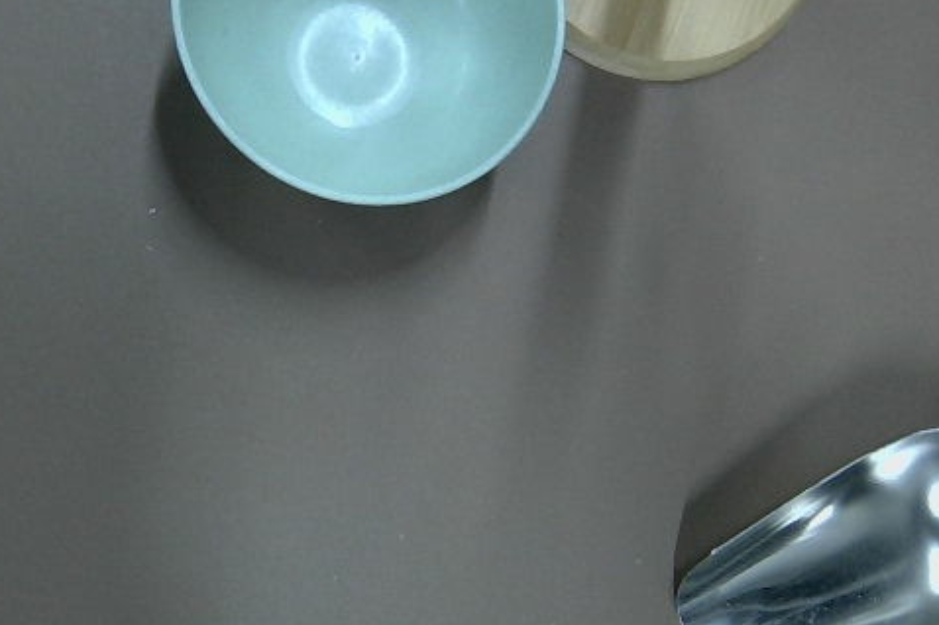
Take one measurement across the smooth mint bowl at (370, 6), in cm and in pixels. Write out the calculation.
Physical size ≈ 13.4 cm
Edge pixels: (175, 31), (562, 31)
Apparent size = 562 - 175 = 387 px
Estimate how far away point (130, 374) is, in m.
0.346
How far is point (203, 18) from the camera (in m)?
0.318
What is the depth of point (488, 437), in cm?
36.5
